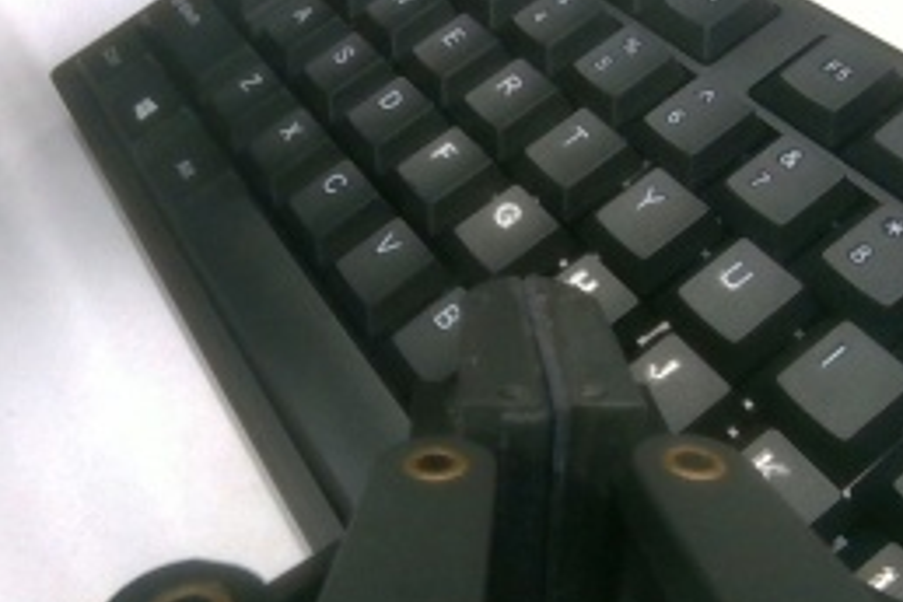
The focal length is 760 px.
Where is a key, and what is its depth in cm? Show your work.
Pixel: (652, 229)
Endpoints: (611, 263), (696, 196)
Apparent size = sqrt((696 - 611)^2 + (263 - 196)^2) = 108 px
Real size ≈ 1.7 cm
Distance = focal length * real size / apparent size = 760 * 1.7 / 108 = 12.0 cm
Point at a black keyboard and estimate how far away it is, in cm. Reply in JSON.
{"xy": [474, 85], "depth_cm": 15.0}
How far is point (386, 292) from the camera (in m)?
0.128
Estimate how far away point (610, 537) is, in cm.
7.4
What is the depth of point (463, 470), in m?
0.066
